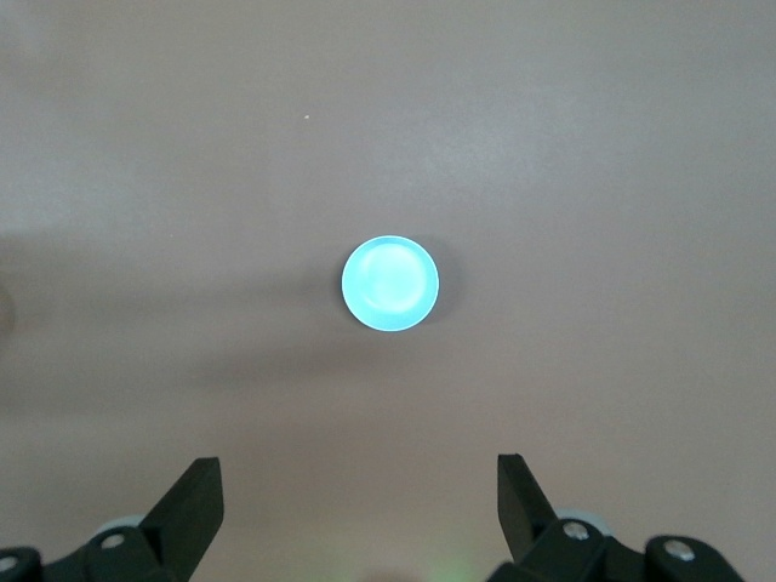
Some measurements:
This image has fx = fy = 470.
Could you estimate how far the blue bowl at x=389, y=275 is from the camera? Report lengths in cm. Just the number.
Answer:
61.6
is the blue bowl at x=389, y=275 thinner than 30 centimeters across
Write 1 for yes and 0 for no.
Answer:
1
